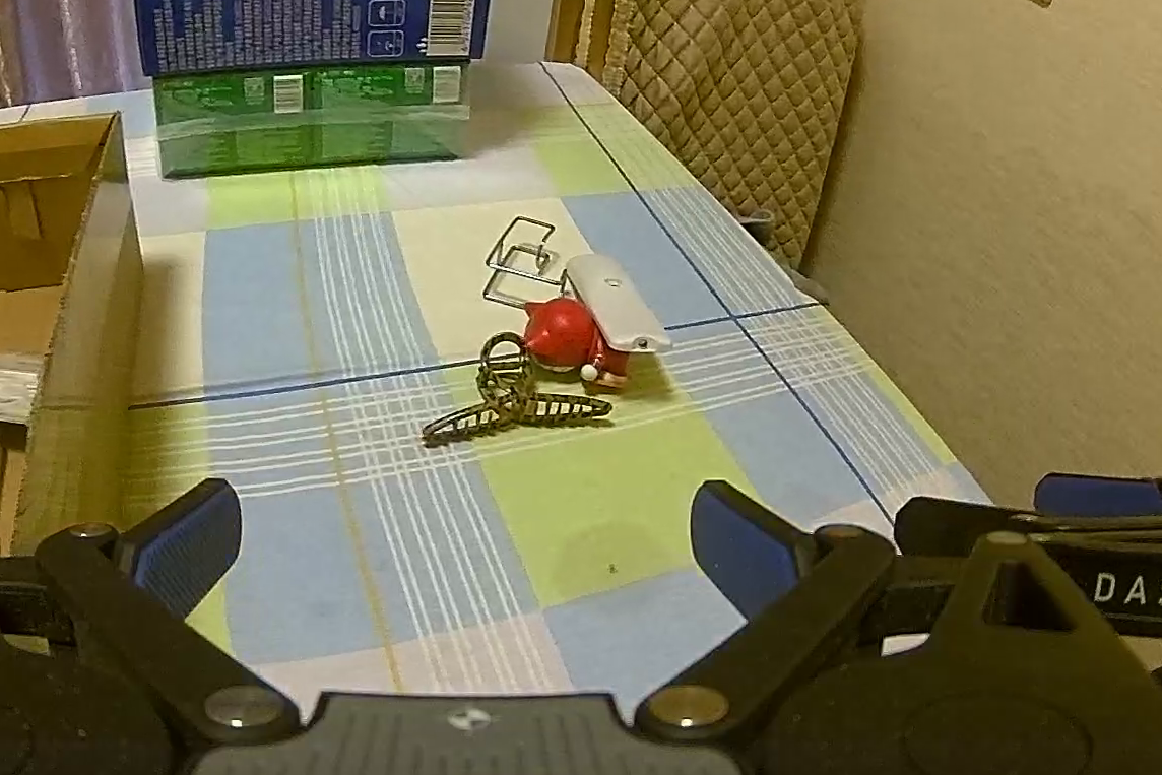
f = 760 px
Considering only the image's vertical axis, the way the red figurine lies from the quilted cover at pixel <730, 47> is down.
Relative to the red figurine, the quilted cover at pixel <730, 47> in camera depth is farther.
